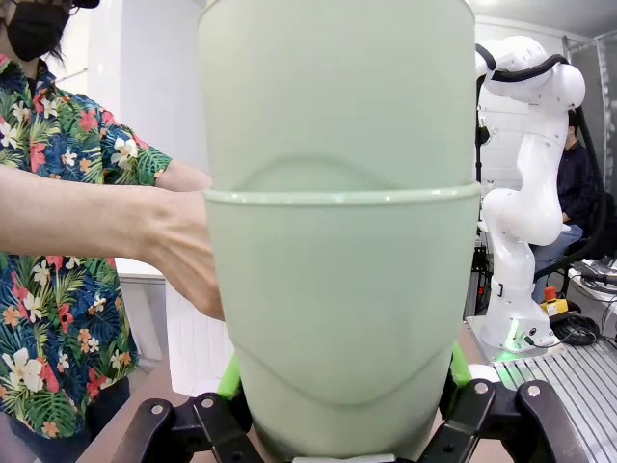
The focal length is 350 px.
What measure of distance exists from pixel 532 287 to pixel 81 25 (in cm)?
322.6

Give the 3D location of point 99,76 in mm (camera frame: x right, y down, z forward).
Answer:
(-1281, -989, 1690)

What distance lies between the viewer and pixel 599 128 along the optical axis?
2.783 metres

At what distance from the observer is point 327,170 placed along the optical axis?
63 mm

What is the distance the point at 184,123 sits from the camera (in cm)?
249.2

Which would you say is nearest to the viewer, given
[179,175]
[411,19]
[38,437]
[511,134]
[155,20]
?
[411,19]

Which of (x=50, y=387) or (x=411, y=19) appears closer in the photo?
(x=411, y=19)

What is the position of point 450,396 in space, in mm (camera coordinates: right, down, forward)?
(45, 51, 99)

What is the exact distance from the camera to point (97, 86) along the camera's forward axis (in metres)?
1.705

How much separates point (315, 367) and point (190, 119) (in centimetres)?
288.1

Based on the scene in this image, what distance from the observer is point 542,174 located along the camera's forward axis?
0.653 meters

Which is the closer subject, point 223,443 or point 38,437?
point 223,443

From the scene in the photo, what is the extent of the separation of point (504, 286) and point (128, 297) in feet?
6.760

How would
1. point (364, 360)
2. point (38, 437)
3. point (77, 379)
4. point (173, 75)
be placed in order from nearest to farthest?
point (364, 360) → point (38, 437) → point (77, 379) → point (173, 75)

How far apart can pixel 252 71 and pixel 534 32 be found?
481.8cm

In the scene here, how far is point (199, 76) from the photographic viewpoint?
2698mm

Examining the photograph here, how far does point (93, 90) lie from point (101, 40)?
1.058ft

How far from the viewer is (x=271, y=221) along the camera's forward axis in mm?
67

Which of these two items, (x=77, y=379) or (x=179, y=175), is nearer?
(x=77, y=379)

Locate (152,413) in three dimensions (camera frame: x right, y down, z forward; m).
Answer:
(-0.045, 0.050, 0.085)

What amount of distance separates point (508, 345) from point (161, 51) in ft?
8.586

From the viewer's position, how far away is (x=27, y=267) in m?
0.423

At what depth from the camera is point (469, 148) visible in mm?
72
